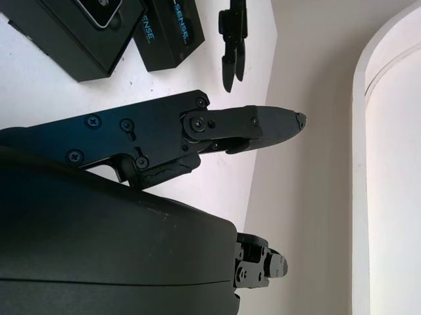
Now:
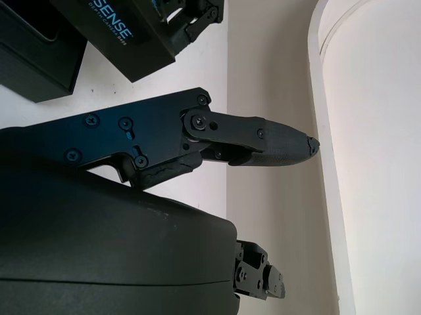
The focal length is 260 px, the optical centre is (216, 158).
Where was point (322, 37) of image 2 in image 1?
[370, 77]
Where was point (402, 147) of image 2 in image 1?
out of view
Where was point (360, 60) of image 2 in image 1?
[408, 104]
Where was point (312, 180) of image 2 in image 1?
[338, 220]
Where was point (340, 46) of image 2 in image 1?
[388, 88]
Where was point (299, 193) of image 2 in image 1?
[322, 231]
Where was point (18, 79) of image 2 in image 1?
[67, 56]
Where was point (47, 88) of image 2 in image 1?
[89, 68]
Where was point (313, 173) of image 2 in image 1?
[340, 212]
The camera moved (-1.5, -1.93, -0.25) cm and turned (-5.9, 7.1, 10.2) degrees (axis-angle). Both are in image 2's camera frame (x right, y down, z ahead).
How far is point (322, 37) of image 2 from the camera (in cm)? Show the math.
In image 1: (370, 77)
Lens distortion: small
With the camera's turn undone = (370, 77) rotated by (5.9, -7.1, -10.2) degrees = (316, 29)
Parallax in y = 29 - 37 = -8 px, too small to triangulate
Depth by eye ≈ 67.0 cm
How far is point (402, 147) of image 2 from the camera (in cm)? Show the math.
In image 1: out of view, so can't triangulate
Depth by eye ≈ 59.0 cm
